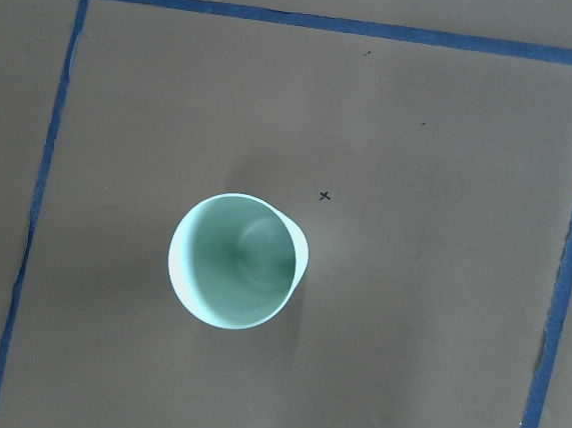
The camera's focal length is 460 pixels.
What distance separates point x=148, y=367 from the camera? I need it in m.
0.360 metres
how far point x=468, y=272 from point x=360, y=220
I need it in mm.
80 millimetres
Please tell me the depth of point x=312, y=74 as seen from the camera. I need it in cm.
33.7 centimetres
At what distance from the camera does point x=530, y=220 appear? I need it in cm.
29.9 centimetres
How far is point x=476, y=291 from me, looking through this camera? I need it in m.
0.305 metres
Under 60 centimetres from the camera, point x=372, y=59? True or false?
true
